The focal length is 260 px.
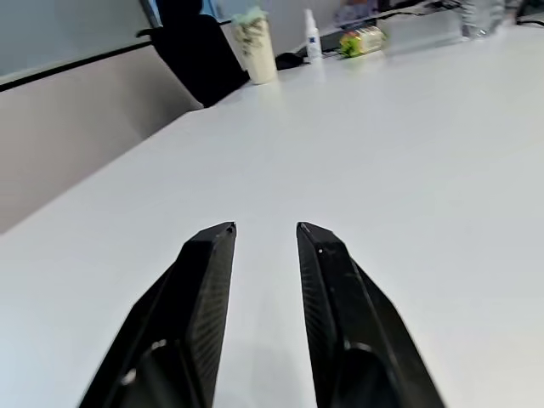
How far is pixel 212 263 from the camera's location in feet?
0.227

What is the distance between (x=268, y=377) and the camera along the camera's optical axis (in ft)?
0.408

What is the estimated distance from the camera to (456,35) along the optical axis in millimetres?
505

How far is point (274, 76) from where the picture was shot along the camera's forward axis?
2.320 ft

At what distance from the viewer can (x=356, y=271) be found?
2.56 inches

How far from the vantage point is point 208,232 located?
0.082m

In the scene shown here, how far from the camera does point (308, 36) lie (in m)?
0.685

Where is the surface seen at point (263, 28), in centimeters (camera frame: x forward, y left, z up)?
(64.9, 2.5, 47.6)

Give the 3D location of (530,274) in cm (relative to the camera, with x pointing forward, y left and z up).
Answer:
(12.6, -12.8, -2.8)

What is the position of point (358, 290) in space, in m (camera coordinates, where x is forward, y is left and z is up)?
(0.061, -0.020, -0.017)

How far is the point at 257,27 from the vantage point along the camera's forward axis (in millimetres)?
637

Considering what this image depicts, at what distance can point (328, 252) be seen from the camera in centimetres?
7.1
